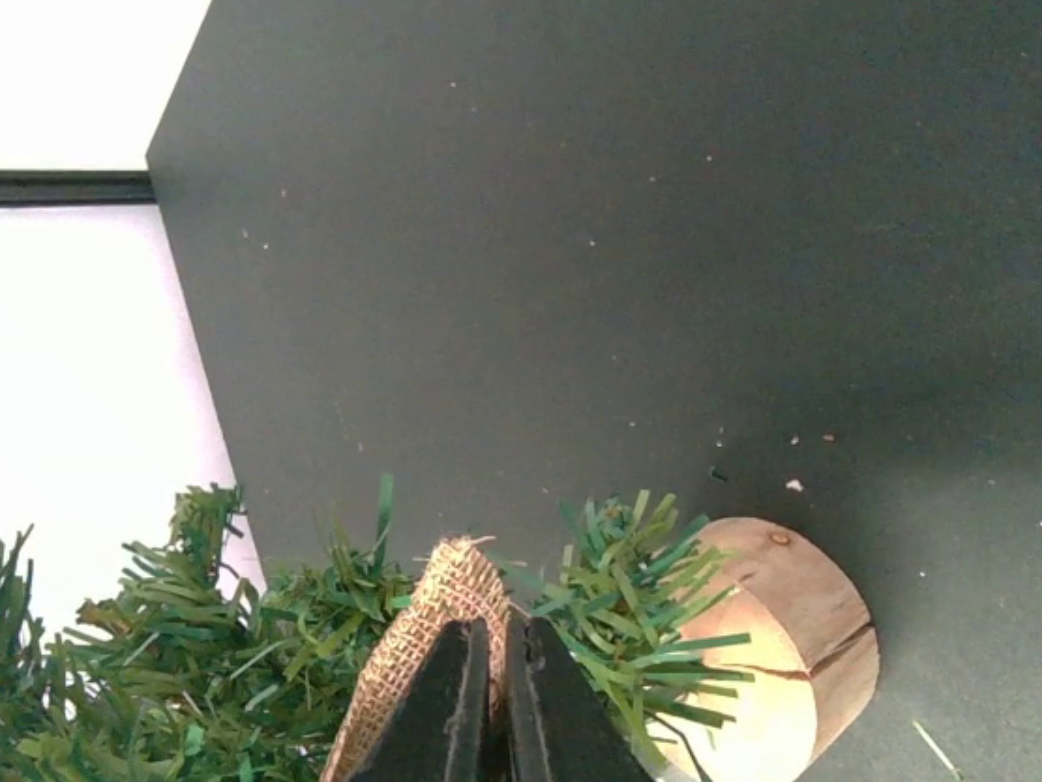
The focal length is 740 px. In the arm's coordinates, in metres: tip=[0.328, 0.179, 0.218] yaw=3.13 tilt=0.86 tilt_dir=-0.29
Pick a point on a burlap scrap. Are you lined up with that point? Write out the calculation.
Burlap scrap: at (458, 587)
Spot straight below the gripper: (637, 581)
Gap right in the image ~ -0.001 m
Gap up in the image ~ 0.011 m
Image right, in the arm's axes = (cos(yaw), sin(yaw)) = (cos(3.13), sin(3.13)) = (-1.000, 0.012)
Image up, in the arm's axes = (-sin(yaw), cos(yaw)) = (-0.012, -1.000)
Move = gap right * image right + gap up * image up = -0.001 * (-1.000, 0.012) + 0.011 * (-0.012, -1.000) = (0.001, -0.011) m
New position = tip + move = (0.328, 0.179) + (0.001, -0.011) = (0.329, 0.168) m
Length of the move = sqrt(0.001**2 + (-0.011)**2) = 0.011 m
Lined up (within 0.02 m)? 0.011 < 0.02, so yes
